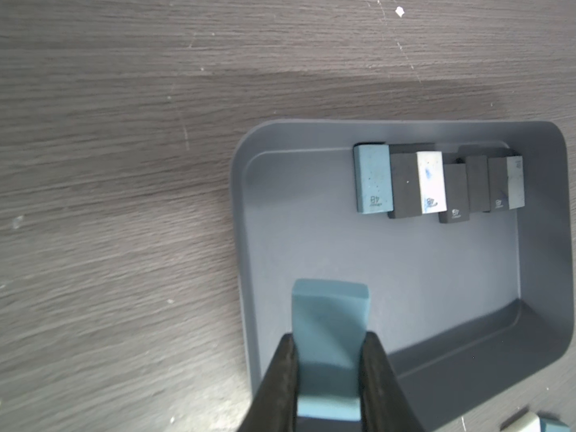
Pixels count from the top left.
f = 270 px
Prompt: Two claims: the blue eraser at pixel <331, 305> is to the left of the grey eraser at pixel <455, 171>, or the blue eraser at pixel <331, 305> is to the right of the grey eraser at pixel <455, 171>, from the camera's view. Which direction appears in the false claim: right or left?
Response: Right

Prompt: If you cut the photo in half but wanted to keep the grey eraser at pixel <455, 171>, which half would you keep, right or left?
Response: Right

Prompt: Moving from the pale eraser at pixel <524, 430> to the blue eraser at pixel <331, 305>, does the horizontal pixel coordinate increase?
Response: No

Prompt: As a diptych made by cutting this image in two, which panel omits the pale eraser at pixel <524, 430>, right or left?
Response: Left

